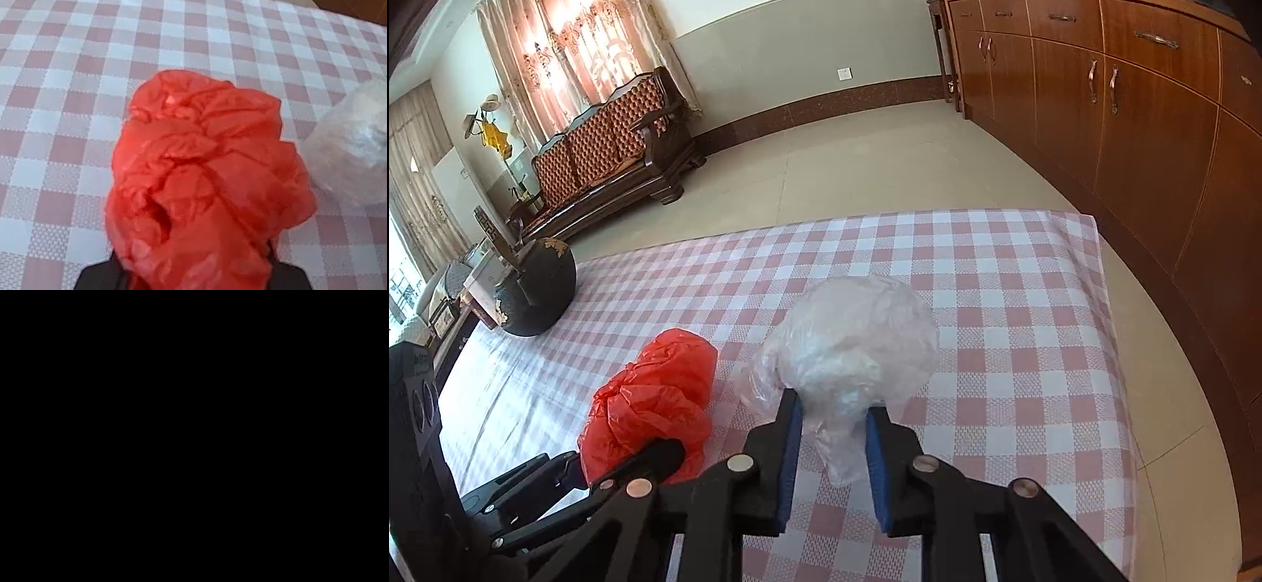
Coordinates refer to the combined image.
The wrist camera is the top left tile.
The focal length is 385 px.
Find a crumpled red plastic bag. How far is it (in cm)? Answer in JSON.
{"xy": [201, 198], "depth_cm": 9.1}
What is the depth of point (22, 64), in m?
0.192
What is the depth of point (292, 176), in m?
0.110
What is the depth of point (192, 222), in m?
0.088
